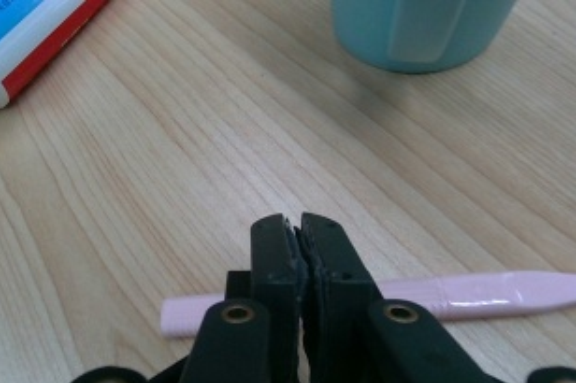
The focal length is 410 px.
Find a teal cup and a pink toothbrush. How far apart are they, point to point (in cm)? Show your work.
Teal cup: at (414, 36), depth ≈ 12.6 cm
Pink toothbrush: at (515, 294), depth ≈ 12.0 cm
Offset in the image plane ≈ 8.4 cm
Depth offset = 12.6 - 12.0 = 0.6 cm
Straight-line distance = √(offset in the image plane² + depth offset²) = √(8.4² + 0.6²) = 8.4 cm
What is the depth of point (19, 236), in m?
0.16
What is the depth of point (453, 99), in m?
0.16
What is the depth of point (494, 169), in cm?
14.0
